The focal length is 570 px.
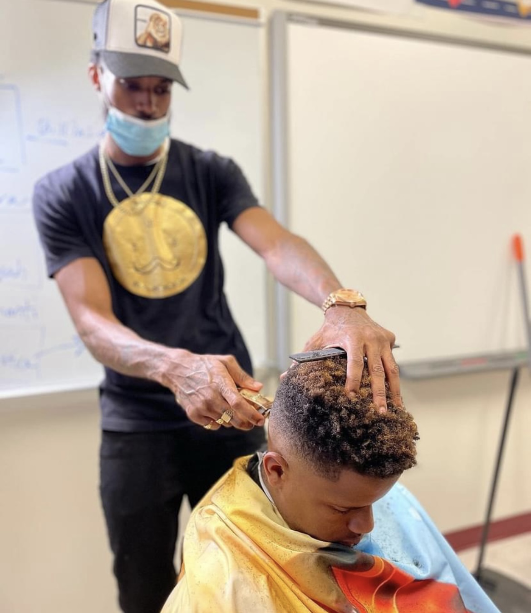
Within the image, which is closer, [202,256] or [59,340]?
[202,256]

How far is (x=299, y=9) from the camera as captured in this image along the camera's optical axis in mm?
1796

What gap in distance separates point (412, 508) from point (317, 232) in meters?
1.06

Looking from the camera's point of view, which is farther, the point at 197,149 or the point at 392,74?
the point at 392,74

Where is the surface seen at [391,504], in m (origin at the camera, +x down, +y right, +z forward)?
(0.36, 0.23, 1.04)

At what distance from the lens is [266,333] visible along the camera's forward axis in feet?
6.28

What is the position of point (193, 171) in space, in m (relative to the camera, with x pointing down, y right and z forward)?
(-0.32, -0.17, 1.33)

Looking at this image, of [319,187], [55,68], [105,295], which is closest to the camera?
[105,295]

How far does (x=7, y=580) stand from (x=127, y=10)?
1604 mm

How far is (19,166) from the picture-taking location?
1565 millimetres

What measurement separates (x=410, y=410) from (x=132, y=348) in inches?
54.7

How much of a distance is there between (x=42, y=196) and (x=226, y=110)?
73 centimetres

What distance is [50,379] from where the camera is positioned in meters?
1.67

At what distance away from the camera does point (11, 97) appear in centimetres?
153

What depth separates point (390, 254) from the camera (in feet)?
6.60

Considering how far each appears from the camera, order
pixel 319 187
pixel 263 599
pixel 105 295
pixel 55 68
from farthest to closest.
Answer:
1. pixel 319 187
2. pixel 55 68
3. pixel 105 295
4. pixel 263 599

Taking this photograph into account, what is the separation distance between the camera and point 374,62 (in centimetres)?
189

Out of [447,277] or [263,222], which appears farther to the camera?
[447,277]

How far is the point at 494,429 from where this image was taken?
92.0 inches

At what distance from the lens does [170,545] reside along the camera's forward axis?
4.20 ft

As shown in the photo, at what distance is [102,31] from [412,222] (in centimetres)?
123

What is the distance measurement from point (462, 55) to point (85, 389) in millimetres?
1709

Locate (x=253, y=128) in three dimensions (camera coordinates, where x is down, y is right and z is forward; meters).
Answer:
(-0.56, -0.04, 1.80)
